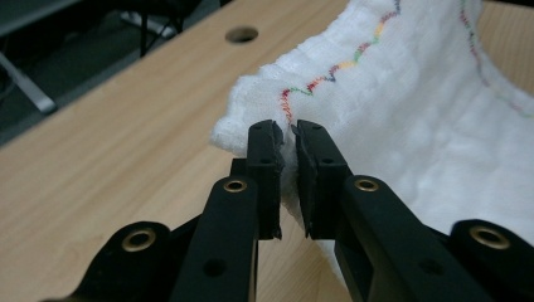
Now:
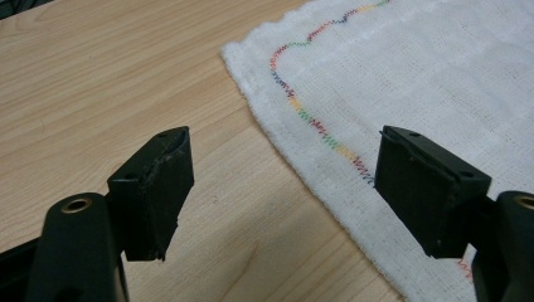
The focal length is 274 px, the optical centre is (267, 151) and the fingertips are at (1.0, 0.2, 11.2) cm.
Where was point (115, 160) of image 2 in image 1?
[66, 242]
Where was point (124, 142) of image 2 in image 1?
[71, 229]
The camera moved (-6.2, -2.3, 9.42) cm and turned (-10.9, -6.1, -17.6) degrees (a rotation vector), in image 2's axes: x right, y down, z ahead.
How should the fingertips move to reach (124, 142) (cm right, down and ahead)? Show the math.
Match in image 1: (71, 229)
Lens distortion: small
With the camera's turn undone = (71, 229) rotated by (10.9, 6.1, 17.6) degrees = (109, 120)
Disparity in y = 120 - 142 = -22 px
Pixels from centre = 120 - 151 = -31 px
Depth = (focal length * move down - pixels from centre * move ahead) / disparity = (274 * (-2.3) - (-31) * 9.42) / (-22) = (-630.2 - (-292.02)) / (-22) = -338.18 / (-22) = 15.4 cm
Right of the camera = (x - centre x) * depth / focal length = (124 - 267) * 15.4 / 274 = -8.0 cm
Down from the camera = (y - centre y) * depth / focal length = (142 - 151) * 15.4 / 274 = -0.5 cm
Offset = (right, down, depth) - fingertips = (-8.0, -0.5, 15.4) - (1.0, 0.2, 11.2) = (-9.0, -0.7, 4.2) cm
Would closing now pinch that exact spot? no
